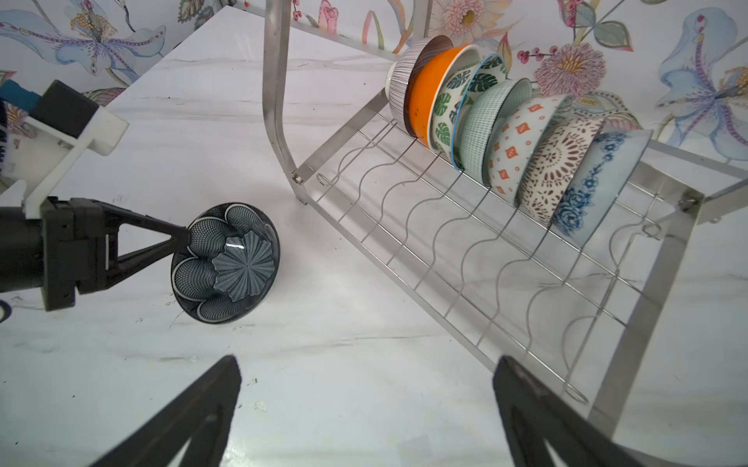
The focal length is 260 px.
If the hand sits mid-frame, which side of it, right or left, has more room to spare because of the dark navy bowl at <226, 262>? Right
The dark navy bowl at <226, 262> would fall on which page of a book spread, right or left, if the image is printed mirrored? Right
